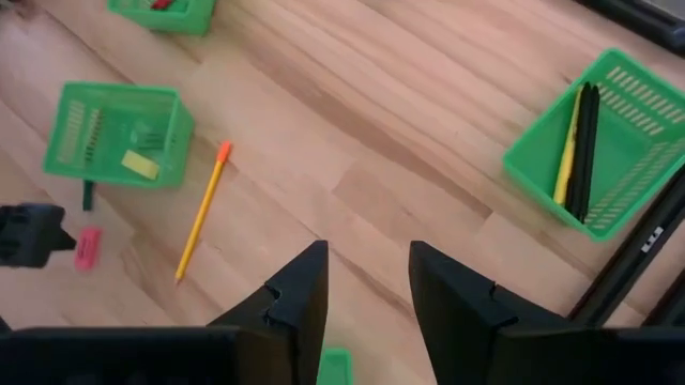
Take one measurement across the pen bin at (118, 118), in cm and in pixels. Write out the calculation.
Actual size ~ 15.5 cm
Edges: (53, 126), (188, 141)
Size in the image = sqrt((188 - 53)**2 + (141 - 126)**2) = 136 px
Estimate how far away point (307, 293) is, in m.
0.070
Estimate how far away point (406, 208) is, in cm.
38.3
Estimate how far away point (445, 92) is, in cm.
39.6
